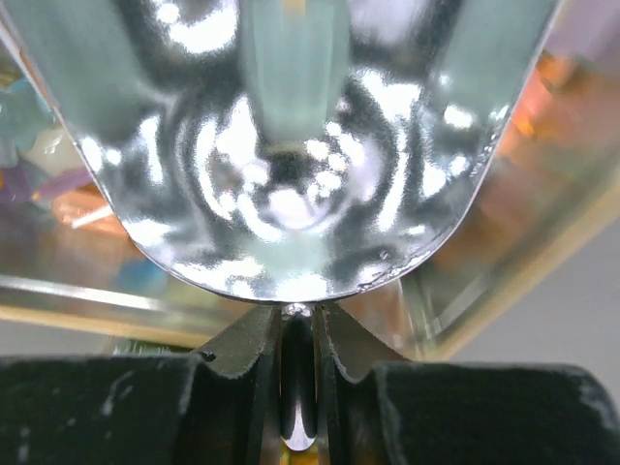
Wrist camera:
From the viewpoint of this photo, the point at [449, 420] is 31 millimeters away.
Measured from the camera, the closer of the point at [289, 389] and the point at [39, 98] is the point at [289, 389].
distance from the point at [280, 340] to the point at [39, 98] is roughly 108 millimeters
